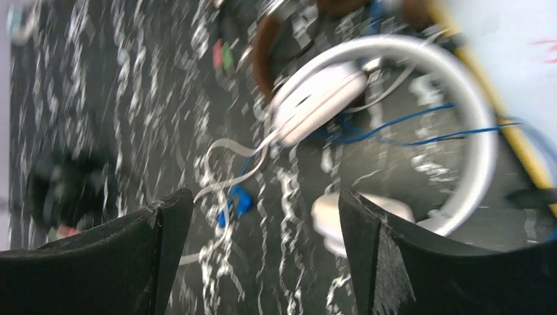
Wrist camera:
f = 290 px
Question: quick check: the spot at (169, 226) or the spot at (274, 268) closer to cam? Reply in plain English.
Answer: Looking at the spot at (169, 226) and the spot at (274, 268), the camera sits closer to the spot at (169, 226).

Question: quick check: the spot at (219, 83) or the spot at (371, 291) closer to cam? Reply in plain English.
Answer: Looking at the spot at (219, 83) and the spot at (371, 291), the camera sits closer to the spot at (371, 291).

Question: quick check: the spot at (155, 44) or the spot at (173, 200) closer to cam? Reply in plain English.
Answer: Looking at the spot at (155, 44) and the spot at (173, 200), the camera sits closer to the spot at (173, 200).

Question: What's the straight distance from the spot at (155, 44) over to the spot at (371, 291) in inches? Reply in plain English.
Answer: The segment joining the spot at (155, 44) and the spot at (371, 291) has a length of 19.4 inches.

Question: Quick sanity check: the spot at (78, 184) more than 7.4 inches out from the camera? Reply YES or NO.
Answer: YES

Question: How far is the spot at (78, 184) located from the spot at (274, 268) in inches? Reply in plain English.
Answer: The straight-line distance between the spot at (78, 184) and the spot at (274, 268) is 14.2 inches.

Question: How far is the spot at (219, 83) to the spot at (173, 200) in inches? Reply in plain English.
Answer: The 3D distance between the spot at (219, 83) and the spot at (173, 200) comes to 12.3 inches.

